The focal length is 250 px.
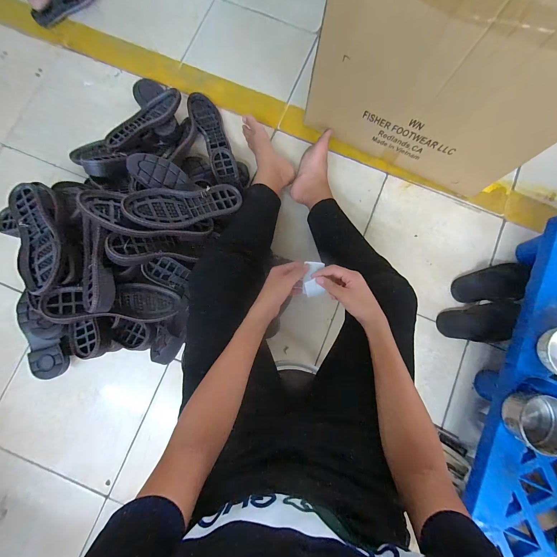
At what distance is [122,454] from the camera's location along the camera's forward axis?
719 mm

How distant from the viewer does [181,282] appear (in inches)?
25.66

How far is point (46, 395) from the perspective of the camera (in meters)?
0.707

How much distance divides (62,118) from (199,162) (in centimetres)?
49.9

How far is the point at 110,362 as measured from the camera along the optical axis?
728mm

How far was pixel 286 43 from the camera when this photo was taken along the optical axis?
1.009 metres

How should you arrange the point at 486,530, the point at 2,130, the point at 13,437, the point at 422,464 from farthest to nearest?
the point at 2,130
the point at 13,437
the point at 486,530
the point at 422,464

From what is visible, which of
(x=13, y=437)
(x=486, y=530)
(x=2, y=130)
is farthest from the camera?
(x=2, y=130)

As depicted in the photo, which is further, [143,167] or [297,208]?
[297,208]

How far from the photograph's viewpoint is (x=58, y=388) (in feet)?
2.317

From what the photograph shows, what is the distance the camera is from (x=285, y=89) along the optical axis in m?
1.070

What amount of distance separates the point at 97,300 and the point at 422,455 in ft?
2.000

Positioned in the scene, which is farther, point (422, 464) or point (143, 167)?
point (143, 167)

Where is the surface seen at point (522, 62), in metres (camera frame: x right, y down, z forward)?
(0.402, -0.357, 0.413)

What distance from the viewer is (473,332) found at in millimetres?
764

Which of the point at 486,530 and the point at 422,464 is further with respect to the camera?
the point at 486,530

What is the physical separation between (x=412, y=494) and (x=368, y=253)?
47.0cm

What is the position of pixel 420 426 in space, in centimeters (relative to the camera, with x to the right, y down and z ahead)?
(21.0, 21.8, 36.9)

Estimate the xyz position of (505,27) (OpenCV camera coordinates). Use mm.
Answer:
(345, -380, 380)

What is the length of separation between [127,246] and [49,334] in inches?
14.47

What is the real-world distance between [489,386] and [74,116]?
4.983 feet

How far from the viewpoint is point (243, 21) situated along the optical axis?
93.0cm

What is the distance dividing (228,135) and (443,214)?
0.741 m
